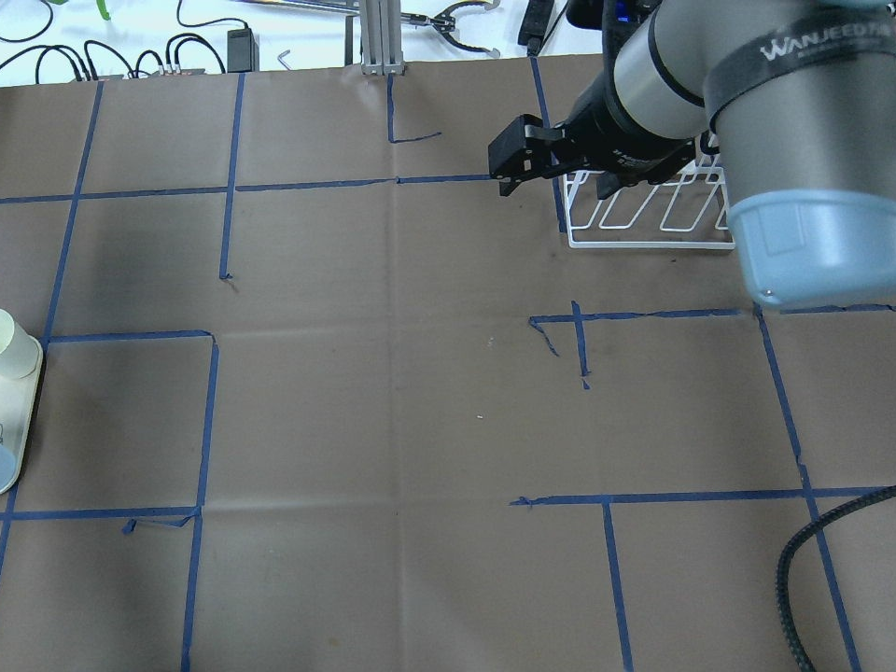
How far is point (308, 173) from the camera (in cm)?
99.9
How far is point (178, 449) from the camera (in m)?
0.829
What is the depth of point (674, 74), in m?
0.355
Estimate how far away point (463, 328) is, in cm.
87.4
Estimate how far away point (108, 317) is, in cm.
91.2
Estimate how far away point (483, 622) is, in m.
0.724
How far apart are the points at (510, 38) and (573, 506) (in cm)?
86.2
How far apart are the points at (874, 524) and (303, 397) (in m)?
0.687
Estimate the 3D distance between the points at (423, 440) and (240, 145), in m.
0.556
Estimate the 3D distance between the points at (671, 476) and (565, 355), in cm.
19.3
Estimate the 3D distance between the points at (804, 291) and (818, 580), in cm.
61.2
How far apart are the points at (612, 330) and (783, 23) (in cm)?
60.6
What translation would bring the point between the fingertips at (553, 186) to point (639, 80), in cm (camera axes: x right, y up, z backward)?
-0.3, 1.5, 20.2
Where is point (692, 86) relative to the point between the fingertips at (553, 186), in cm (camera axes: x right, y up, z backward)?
1.5, 0.2, 22.8
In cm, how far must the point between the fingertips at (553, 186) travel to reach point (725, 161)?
26.8
